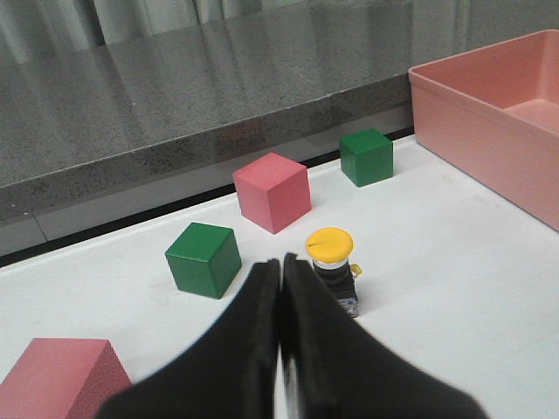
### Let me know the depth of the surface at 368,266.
41.1 cm

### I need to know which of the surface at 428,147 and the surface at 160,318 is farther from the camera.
the surface at 428,147

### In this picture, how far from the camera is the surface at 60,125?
58.8 cm

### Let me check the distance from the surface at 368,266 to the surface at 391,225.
6.6 cm

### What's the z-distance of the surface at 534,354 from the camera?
31.2 cm

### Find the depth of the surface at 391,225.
45.6 cm

